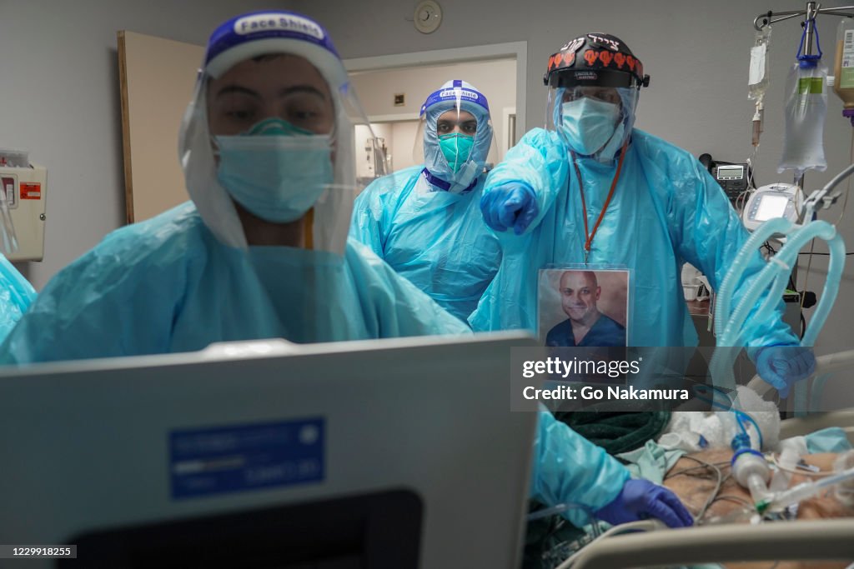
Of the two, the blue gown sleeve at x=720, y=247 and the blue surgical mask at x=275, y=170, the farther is the blue gown sleeve.
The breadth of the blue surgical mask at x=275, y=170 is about 0.16 metres.
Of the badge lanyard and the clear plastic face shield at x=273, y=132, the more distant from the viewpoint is the badge lanyard.
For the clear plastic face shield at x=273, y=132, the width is 0.26 metres.
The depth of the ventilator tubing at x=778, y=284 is 1.43 metres.
